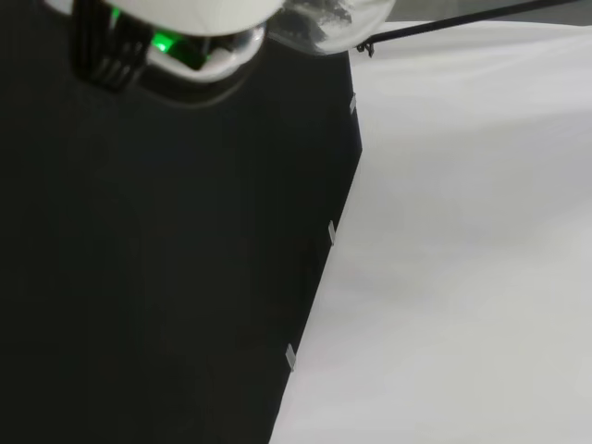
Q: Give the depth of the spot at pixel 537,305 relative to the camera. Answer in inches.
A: The camera is 32.3 in from the spot at pixel 537,305.
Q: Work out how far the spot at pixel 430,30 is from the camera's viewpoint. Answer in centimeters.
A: It's 119.5 cm away.
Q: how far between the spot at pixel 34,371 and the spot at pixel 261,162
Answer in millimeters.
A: I'd say 390 mm.
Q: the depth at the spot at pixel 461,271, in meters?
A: About 0.900 m.
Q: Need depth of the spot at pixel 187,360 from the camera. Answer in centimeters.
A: Approximately 55.5 cm.
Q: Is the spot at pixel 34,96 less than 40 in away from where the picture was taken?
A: Yes
